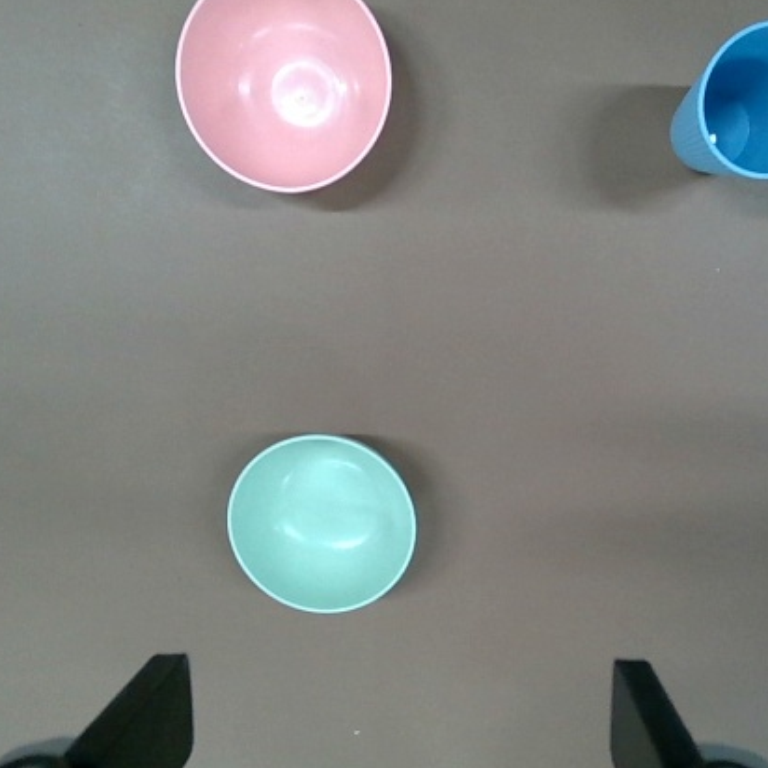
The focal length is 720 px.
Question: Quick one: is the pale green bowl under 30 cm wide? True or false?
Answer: True

